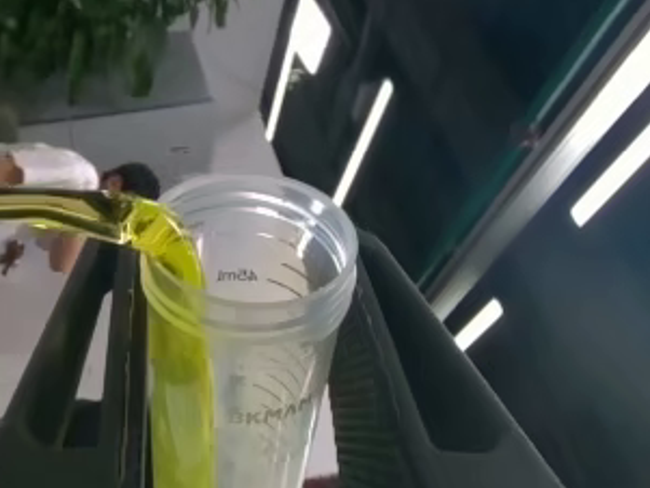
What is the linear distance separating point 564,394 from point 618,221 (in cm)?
111.3

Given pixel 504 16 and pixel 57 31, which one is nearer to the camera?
pixel 57 31

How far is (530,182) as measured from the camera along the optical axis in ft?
13.399

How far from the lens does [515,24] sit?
427.5 cm

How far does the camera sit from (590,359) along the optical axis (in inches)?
171.82

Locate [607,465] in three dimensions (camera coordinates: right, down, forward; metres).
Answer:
(1.580, 1.274, 4.361)

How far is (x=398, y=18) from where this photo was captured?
5072 millimetres

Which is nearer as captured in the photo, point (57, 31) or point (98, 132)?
point (57, 31)

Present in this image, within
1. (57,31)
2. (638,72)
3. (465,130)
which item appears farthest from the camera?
(465,130)

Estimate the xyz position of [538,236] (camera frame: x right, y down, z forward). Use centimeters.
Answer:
(124.4, -3.9, 456.4)

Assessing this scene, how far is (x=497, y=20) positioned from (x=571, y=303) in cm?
169.5

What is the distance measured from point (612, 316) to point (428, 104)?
1.749 meters

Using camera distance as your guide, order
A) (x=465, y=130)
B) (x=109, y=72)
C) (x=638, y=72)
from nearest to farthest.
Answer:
(x=109, y=72), (x=638, y=72), (x=465, y=130)

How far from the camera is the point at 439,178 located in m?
4.955

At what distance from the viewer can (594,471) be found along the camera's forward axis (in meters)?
4.437

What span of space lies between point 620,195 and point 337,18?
8.644ft

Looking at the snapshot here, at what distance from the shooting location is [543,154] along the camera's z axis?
396.9 cm

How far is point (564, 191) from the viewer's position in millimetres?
4334

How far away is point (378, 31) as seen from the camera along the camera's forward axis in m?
5.287

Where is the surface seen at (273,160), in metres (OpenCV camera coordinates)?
(-0.326, -0.497, 4.264)

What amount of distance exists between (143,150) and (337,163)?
8.516 feet

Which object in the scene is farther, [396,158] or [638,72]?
[396,158]

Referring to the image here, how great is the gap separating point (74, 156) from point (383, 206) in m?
3.495
